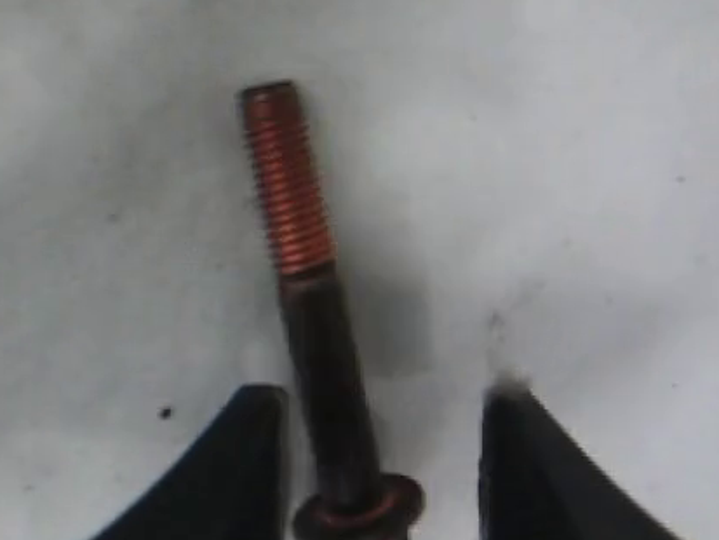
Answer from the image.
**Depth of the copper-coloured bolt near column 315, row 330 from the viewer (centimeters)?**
about 12.1 centimeters

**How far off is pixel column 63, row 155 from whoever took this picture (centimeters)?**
about 11.4 centimeters

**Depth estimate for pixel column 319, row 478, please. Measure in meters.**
about 0.125 meters

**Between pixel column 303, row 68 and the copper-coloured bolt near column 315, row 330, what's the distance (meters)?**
about 0.037 meters

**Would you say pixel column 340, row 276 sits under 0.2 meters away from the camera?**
yes

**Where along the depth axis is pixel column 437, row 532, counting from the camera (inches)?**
about 5.7 inches

